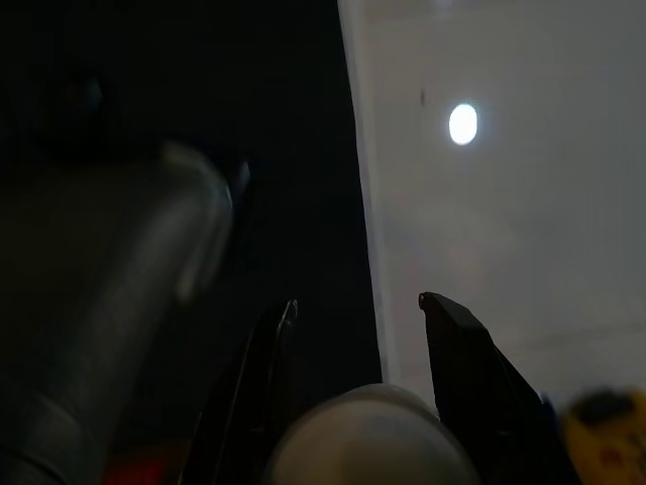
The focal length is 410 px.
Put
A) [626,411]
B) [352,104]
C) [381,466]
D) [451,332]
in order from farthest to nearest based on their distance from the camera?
1. [626,411]
2. [352,104]
3. [451,332]
4. [381,466]

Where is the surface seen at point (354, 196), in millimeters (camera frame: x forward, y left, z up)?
(596, -46, 60)

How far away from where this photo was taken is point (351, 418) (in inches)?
2.88

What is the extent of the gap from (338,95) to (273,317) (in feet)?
1.659

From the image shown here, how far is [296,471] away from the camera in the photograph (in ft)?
0.221

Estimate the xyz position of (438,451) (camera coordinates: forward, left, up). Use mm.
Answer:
(68, -19, -36)

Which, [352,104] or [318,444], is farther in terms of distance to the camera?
[352,104]

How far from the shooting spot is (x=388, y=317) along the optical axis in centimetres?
65.5

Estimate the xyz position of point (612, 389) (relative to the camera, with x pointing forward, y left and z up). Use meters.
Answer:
(0.759, -0.538, -0.283)

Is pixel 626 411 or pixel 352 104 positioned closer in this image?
pixel 352 104

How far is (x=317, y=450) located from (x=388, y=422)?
0.043 ft

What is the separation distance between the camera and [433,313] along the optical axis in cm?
10.5

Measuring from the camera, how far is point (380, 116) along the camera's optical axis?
568 mm

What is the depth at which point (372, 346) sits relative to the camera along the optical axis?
66.3 centimetres

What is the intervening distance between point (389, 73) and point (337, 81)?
0.233 ft

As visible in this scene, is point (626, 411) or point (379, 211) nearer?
point (379, 211)

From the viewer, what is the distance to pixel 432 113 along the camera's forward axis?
57.4 cm

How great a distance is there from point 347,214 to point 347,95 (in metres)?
0.166

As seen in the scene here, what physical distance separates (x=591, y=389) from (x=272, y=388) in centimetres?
88.3

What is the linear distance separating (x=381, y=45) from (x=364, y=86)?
0.055 m

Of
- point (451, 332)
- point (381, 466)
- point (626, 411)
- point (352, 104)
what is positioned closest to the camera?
point (381, 466)

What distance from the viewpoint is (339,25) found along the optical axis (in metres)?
0.531

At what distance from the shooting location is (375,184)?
23.45 inches
